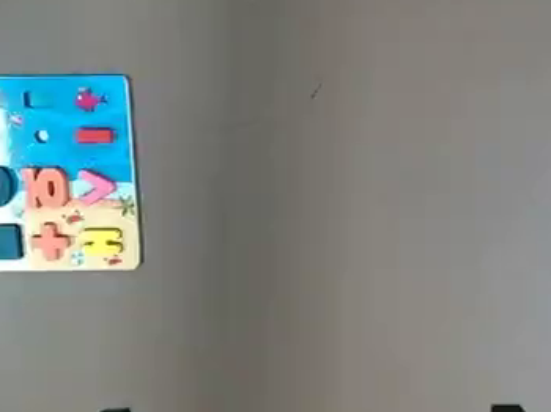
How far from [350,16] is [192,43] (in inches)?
5.51

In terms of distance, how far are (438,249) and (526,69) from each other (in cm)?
17.8

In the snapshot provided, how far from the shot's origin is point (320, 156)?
0.548 m

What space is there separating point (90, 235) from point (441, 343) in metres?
0.344

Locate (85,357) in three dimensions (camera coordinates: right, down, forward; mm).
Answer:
(-182, 147, 618)

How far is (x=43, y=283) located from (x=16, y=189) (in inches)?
3.65

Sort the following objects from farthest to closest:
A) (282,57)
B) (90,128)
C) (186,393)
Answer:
(186,393), (90,128), (282,57)

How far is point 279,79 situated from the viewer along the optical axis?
0.540m

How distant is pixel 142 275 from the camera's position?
1.950 ft

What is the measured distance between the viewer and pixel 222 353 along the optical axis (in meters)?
0.598

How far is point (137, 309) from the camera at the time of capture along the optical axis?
60.1 cm

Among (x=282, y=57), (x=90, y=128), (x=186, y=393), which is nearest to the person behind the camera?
(x=282, y=57)

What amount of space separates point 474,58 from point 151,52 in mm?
284

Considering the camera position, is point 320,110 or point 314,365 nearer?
point 320,110

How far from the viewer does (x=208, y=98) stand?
553 mm

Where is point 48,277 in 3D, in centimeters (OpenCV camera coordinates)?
(-21.3, 6.8, 60.7)

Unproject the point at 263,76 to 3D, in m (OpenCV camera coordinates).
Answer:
(-0.009, -0.115, 0.542)

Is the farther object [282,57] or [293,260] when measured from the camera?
[293,260]

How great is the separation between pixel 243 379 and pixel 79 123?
0.933 ft

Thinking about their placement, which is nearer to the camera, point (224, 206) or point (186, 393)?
point (224, 206)

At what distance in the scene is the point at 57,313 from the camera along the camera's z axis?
614 millimetres

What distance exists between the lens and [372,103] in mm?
532

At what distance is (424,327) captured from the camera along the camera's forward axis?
0.566 m
